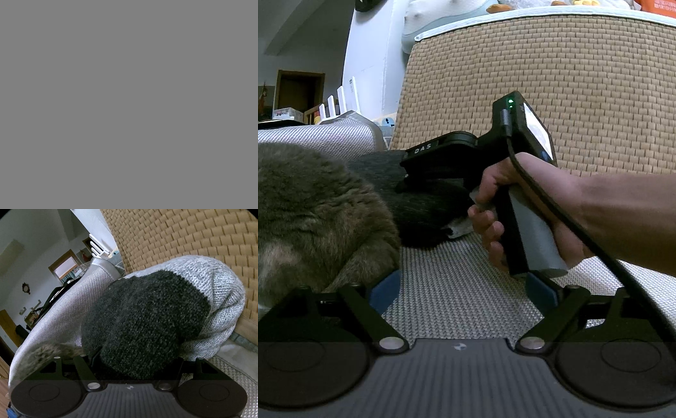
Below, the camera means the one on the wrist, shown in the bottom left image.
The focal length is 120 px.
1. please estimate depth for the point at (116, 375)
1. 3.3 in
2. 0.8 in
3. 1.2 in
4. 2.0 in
1. 3.3 in
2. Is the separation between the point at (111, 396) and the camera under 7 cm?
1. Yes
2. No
1. Yes
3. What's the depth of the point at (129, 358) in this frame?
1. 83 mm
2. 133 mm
1. 83 mm
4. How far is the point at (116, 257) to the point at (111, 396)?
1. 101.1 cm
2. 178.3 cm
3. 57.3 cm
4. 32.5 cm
4. 32.5 cm
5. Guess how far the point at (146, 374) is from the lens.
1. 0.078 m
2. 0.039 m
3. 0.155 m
1. 0.078 m
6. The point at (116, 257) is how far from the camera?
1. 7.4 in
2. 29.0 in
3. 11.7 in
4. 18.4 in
3. 11.7 in
